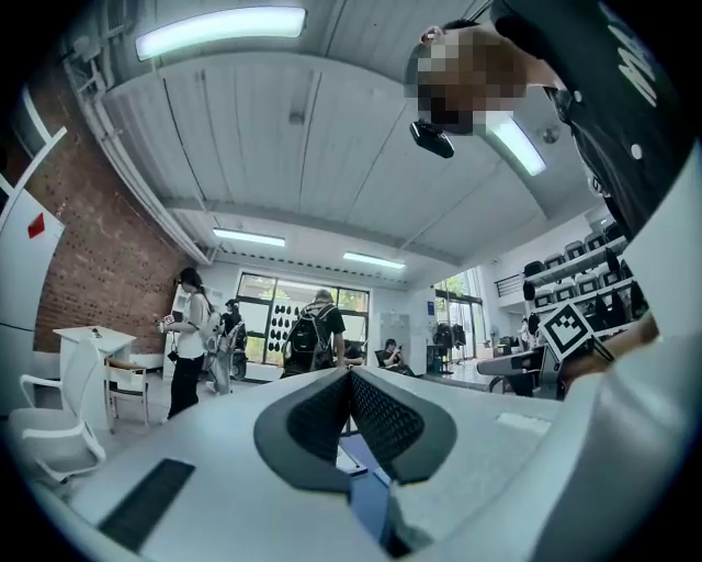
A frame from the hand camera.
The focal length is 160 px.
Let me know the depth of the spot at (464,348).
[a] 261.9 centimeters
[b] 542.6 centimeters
[b] 542.6 centimeters

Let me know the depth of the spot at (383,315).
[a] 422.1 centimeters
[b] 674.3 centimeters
[a] 422.1 centimeters

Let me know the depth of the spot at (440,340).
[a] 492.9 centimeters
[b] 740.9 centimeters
[a] 492.9 centimeters

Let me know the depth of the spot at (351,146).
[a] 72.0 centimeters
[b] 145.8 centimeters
[b] 145.8 centimeters

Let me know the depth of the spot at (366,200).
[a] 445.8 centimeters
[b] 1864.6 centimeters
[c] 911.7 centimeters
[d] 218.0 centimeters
[d] 218.0 centimeters

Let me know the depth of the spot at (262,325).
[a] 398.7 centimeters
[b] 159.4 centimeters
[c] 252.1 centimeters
[a] 398.7 centimeters

